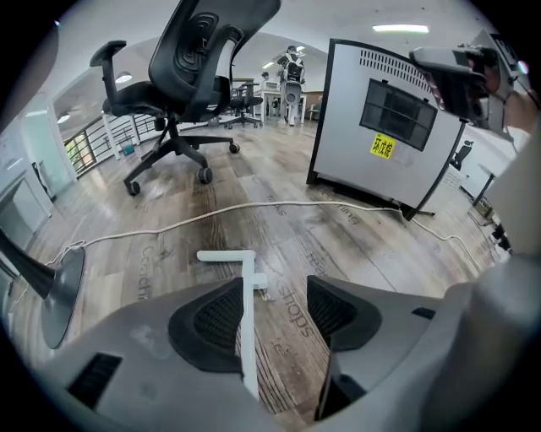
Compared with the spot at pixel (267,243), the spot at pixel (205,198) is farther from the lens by 0.112 meters.
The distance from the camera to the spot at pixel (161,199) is 0.397 meters.
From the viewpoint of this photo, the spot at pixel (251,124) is 2.005 meters away.
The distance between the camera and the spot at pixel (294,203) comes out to 0.400 meters.
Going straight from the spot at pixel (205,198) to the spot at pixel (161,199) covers 0.200 meters.
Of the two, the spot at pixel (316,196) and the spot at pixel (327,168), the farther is the spot at pixel (316,196).
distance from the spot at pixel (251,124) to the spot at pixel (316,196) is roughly 2.297 meters
